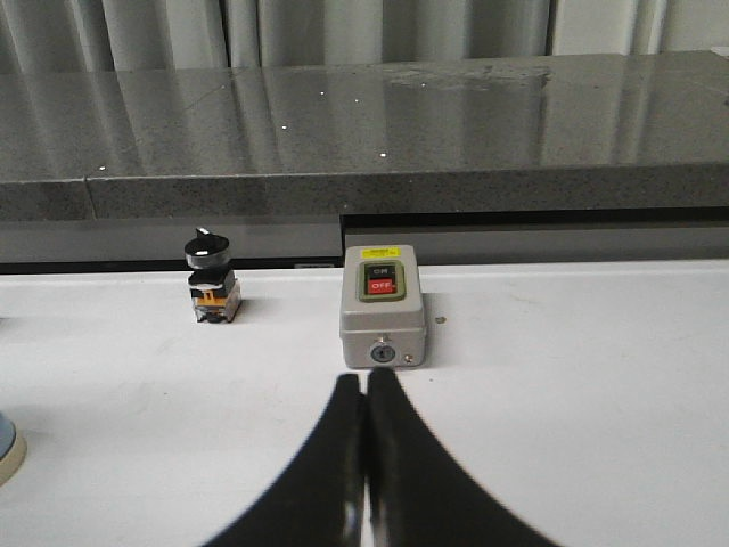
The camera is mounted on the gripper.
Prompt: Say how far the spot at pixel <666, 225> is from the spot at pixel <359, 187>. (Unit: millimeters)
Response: About 279 millimeters apart.

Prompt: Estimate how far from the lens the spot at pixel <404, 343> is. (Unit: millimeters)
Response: Estimated at 385 millimeters.

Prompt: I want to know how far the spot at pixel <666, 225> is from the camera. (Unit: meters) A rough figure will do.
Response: Roughly 0.51 meters from the viewpoint.

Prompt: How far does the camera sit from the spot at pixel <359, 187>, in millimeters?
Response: 490 millimeters, roughly.

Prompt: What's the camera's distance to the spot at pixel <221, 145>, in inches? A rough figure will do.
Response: 23 inches from the camera.

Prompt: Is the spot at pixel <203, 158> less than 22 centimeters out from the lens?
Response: no

